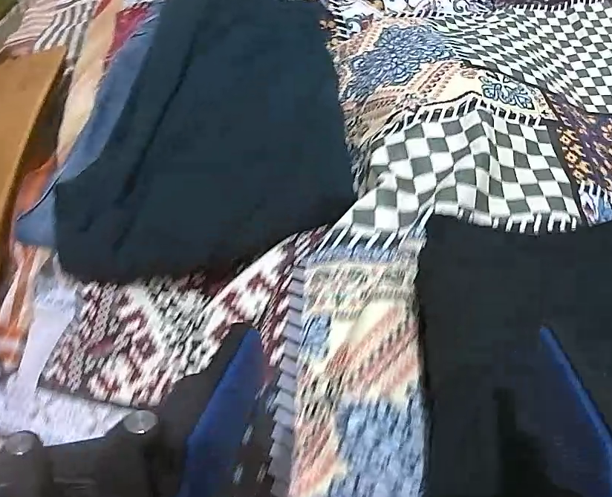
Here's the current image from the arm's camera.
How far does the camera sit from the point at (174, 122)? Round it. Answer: 15 in
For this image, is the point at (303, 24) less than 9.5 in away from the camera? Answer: no
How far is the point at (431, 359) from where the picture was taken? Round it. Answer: 8 in
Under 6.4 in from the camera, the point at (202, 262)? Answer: no
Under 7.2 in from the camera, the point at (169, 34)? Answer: no
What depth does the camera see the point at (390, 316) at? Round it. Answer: 9 in
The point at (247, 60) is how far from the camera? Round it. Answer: 17 in
